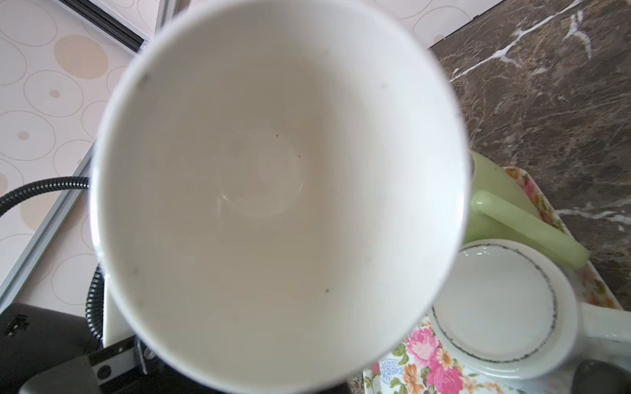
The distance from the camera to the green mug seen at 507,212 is 19 cm.
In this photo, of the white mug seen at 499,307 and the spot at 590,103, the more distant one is the spot at 590,103.
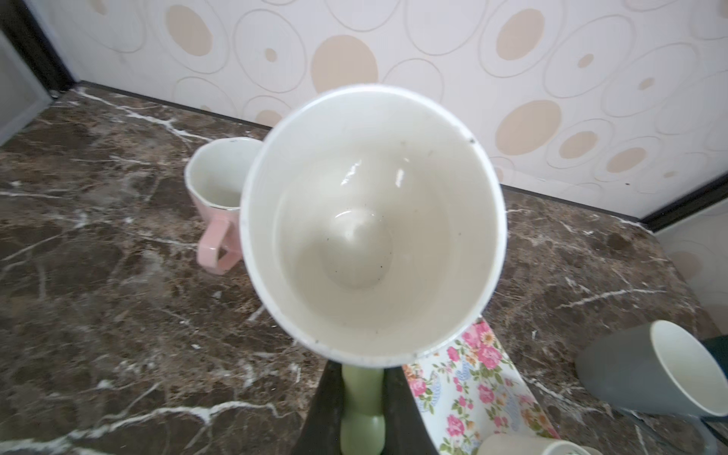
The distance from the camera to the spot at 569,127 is 45 cm.
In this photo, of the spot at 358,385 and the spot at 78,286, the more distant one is the spot at 78,286.
